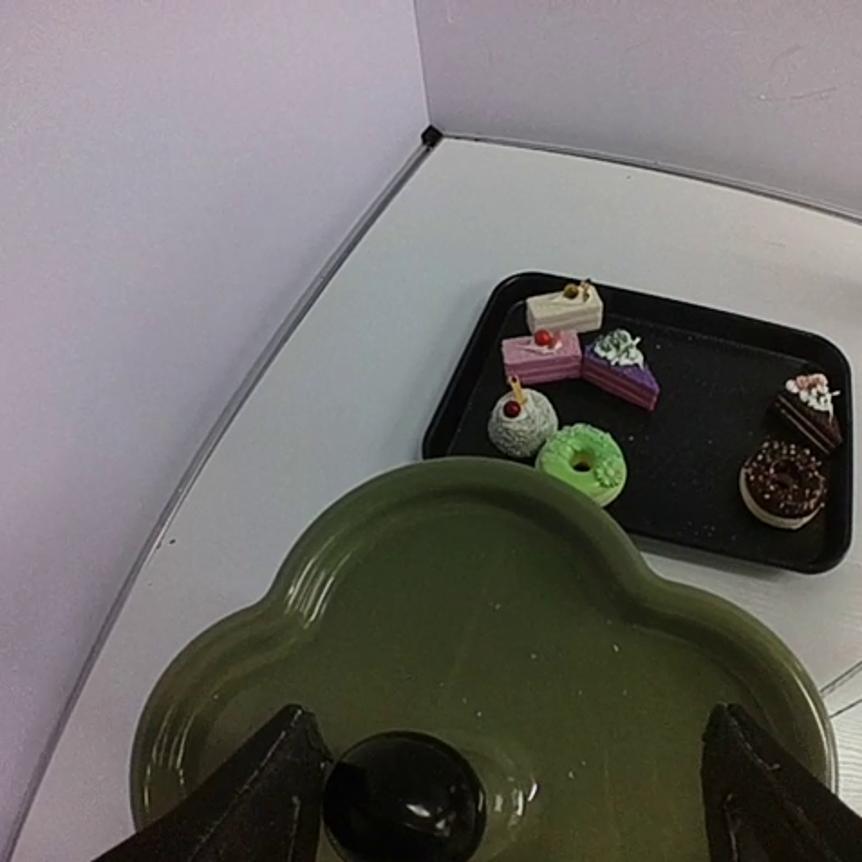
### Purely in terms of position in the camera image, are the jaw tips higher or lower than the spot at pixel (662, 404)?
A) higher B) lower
B

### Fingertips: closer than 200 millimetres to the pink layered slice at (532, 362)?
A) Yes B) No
B

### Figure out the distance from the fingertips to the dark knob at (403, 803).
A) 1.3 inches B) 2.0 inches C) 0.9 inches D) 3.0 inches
C

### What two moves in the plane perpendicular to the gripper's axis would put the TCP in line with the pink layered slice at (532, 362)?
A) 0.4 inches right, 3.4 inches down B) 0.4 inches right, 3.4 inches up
A

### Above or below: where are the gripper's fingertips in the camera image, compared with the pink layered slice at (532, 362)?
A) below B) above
A

